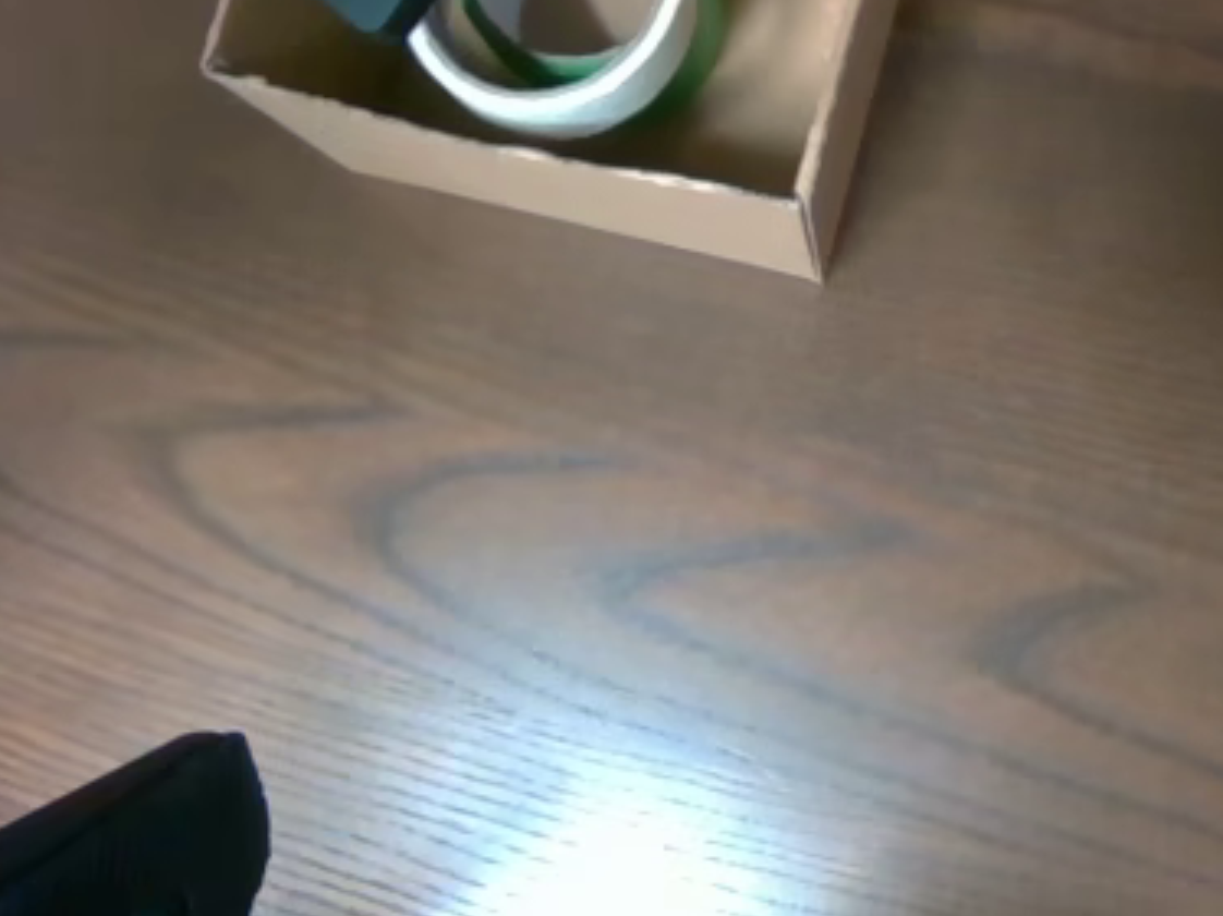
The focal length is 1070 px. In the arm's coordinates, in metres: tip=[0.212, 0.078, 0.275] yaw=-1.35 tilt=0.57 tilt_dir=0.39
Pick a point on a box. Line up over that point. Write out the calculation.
Box: at (737, 194)
Where the gripper would land: (846, 624)
Error right in the picture ~ -0.028 m
Error up in the picture ~ 0.126 m
Picture right, in the arm's axes = (cos(yaw), sin(yaw)) = (cos(-1.35), sin(-1.35)) = (0.219, -0.976)
Picture up, in the arm's axes = (-sin(yaw), cos(yaw)) = (0.976, 0.219)
Move = error right * picture right + error up * picture up = -0.028 * (0.219, -0.976) + 0.126 * (0.976, 0.219) = (0.117, 0.055) m
Target = tip + move = (0.212, 0.078) + (0.117, 0.055) = (0.329, 0.133) m
Length of the move = sqrt(0.117**2 + 0.055**2) = 0.129 m
Lined up to begin with (within 0.02 m)? 0.129 >= 0.02, so no
